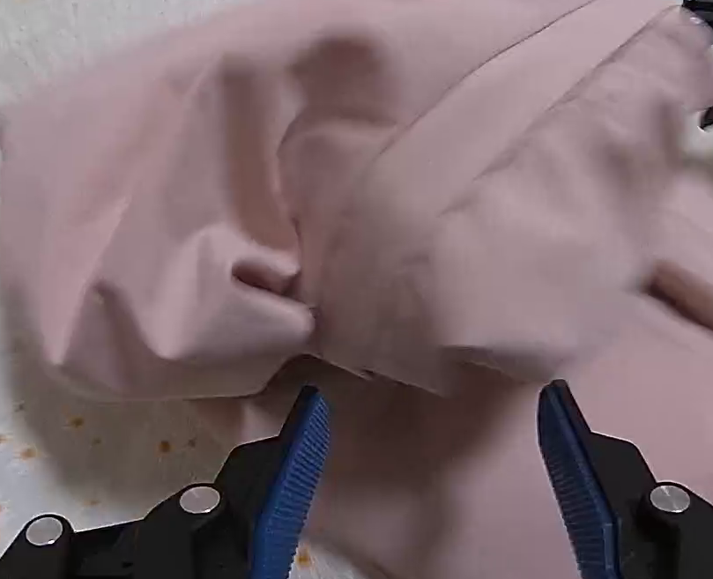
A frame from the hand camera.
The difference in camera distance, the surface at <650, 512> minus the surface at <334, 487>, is -4.5 inches.
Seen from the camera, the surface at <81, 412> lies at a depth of 7.6 inches.
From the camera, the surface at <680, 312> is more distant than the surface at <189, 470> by 1.7 inches.
